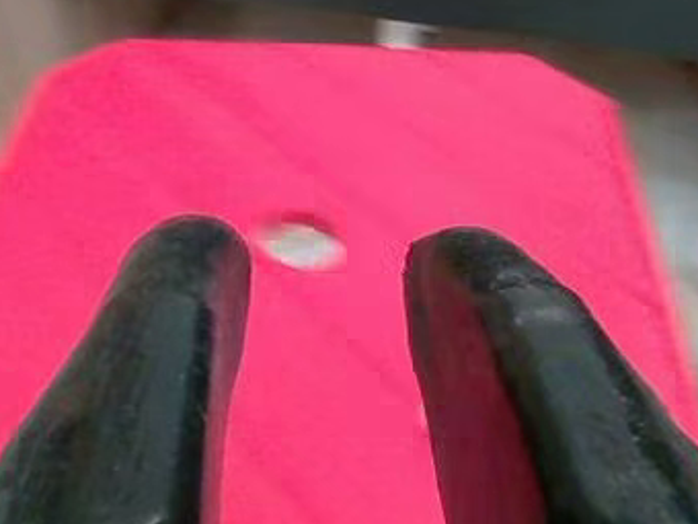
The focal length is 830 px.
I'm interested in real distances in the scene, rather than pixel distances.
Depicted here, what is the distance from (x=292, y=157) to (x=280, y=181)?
0.050 ft

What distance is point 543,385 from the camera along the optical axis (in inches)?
2.57

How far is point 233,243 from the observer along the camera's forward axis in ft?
0.292

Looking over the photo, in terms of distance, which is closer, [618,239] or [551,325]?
[551,325]

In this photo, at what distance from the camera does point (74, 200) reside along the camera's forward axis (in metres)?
0.303

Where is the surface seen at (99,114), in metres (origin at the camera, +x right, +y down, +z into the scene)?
(-0.104, -0.061, 0.338)

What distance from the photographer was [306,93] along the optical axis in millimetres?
354

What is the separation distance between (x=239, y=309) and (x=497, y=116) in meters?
0.293

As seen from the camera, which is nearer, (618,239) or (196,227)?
(196,227)

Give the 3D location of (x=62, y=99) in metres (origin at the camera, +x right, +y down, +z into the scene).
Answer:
(-0.123, -0.069, 0.345)

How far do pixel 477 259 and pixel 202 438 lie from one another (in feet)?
0.115

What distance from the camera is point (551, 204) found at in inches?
12.85

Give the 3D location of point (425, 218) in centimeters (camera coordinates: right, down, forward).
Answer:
(2.8, -1.6, 31.3)

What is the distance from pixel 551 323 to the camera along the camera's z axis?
0.234 ft

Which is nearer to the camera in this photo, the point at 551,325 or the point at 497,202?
the point at 551,325

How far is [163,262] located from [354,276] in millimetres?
212

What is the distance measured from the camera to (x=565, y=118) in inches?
14.26

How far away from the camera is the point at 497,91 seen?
0.369m

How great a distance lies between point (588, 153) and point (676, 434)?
29.9 cm

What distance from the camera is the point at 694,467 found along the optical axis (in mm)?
63
